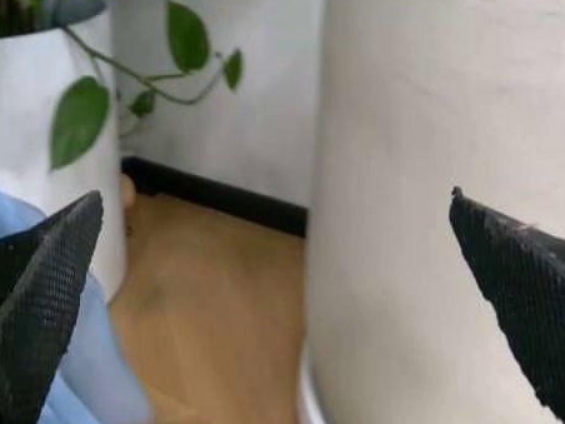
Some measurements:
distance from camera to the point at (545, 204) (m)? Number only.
0.267

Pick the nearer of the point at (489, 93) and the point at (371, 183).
point at (489, 93)

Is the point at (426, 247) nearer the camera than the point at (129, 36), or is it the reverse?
point at (426, 247)

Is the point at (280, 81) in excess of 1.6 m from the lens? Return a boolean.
False

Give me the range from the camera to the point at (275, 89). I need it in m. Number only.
0.898

